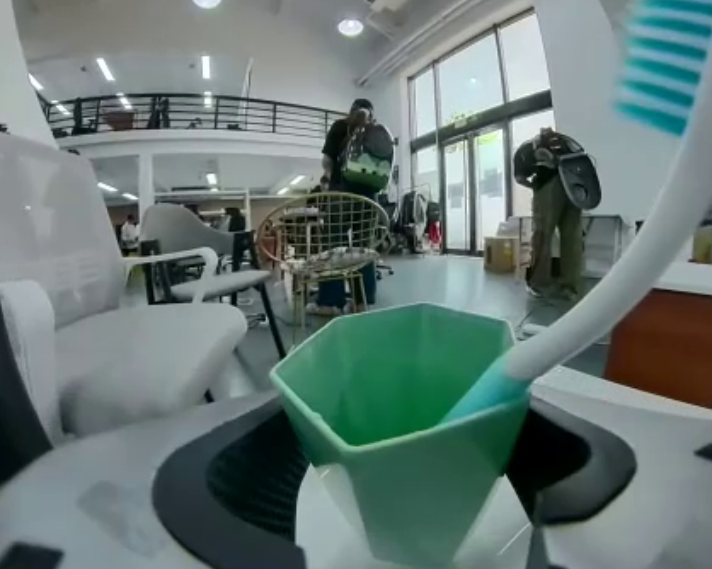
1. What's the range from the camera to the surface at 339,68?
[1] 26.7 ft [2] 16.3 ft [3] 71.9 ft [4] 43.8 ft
2
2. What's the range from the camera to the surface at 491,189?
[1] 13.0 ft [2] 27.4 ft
1
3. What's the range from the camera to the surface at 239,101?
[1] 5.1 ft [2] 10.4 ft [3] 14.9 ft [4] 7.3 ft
3
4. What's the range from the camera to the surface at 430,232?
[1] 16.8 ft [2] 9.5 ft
1
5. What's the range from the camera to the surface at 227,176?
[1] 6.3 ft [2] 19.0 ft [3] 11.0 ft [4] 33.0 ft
2
